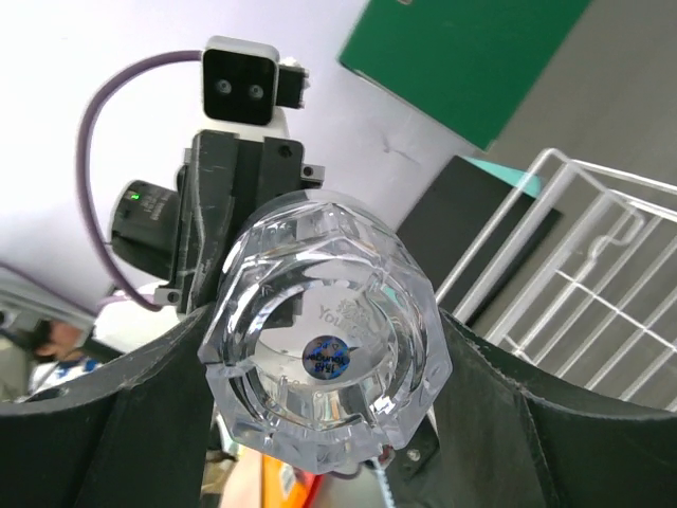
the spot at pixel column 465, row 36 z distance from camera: 62.0 cm
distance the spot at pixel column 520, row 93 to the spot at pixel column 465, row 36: 12.6 cm
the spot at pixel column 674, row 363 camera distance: 32.6 cm
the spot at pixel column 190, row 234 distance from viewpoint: 21.3 cm
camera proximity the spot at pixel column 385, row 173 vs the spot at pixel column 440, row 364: the spot at pixel column 440, row 364
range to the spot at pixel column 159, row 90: 68.6 cm
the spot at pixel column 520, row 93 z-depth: 65.2 cm
